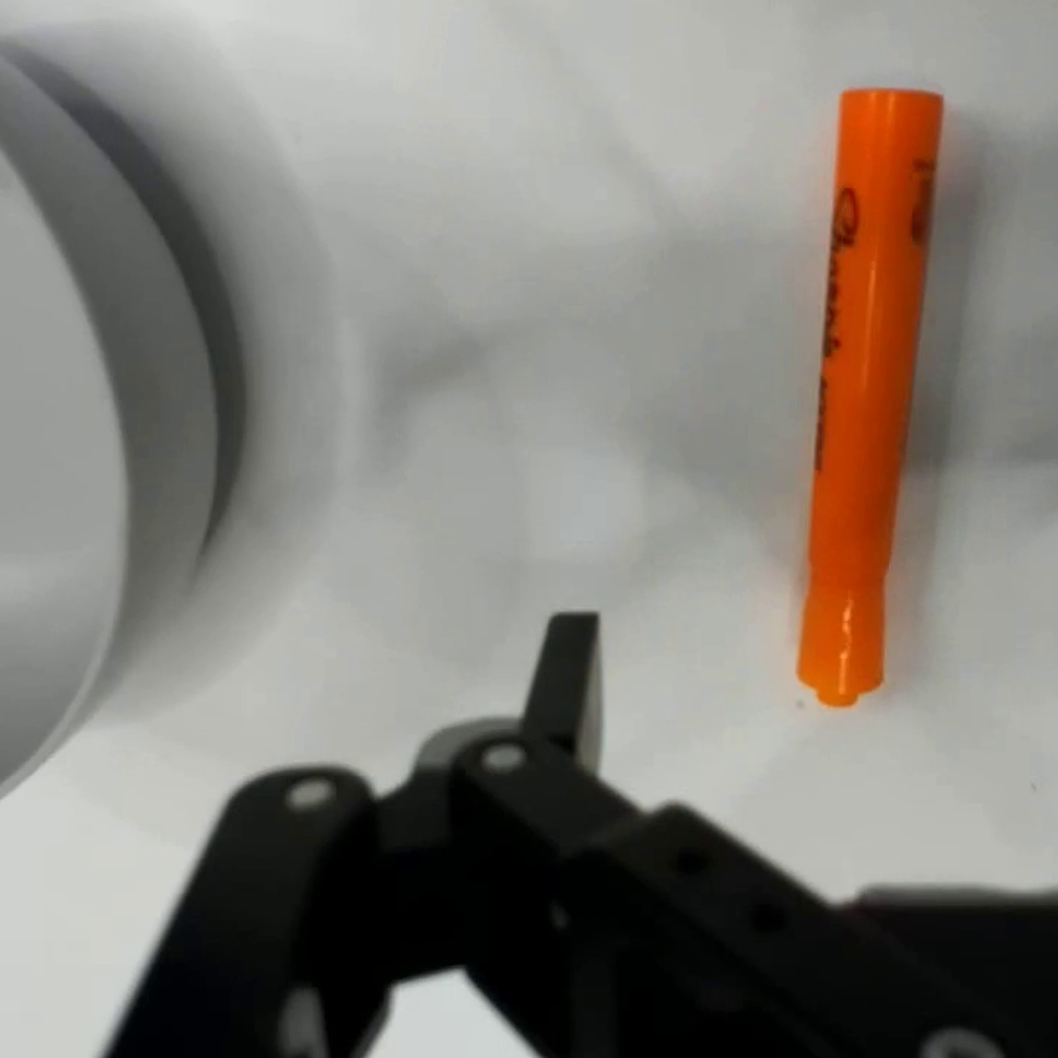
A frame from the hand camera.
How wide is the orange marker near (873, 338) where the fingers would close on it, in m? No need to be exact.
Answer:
approximately 0.02 m
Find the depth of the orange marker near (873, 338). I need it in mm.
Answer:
approximately 198 mm
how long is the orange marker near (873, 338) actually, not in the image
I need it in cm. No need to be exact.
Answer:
approximately 12 cm
